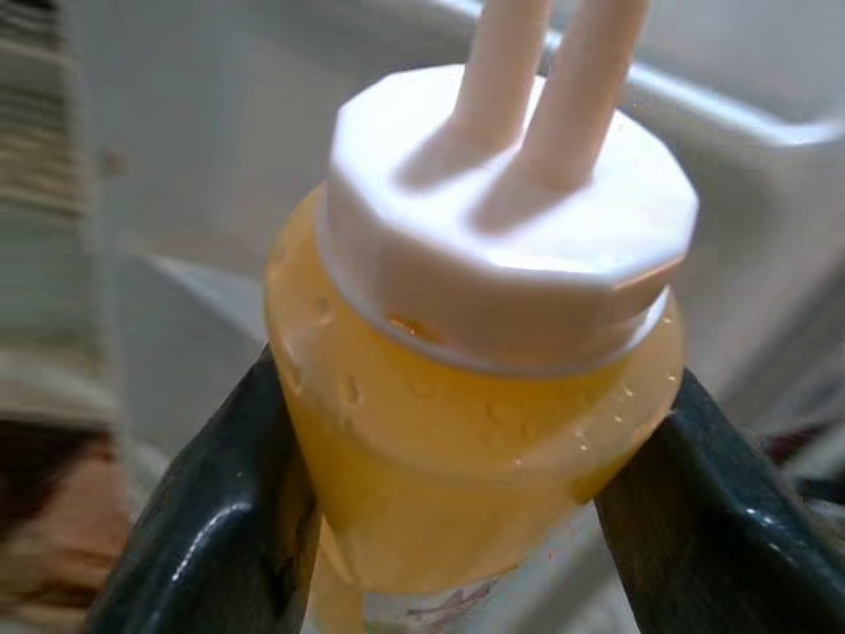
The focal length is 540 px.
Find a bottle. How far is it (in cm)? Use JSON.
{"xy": [444, 432], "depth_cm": 5.6}
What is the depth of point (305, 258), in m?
0.064
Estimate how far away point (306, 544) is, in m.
0.072
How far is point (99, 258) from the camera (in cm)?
35.4
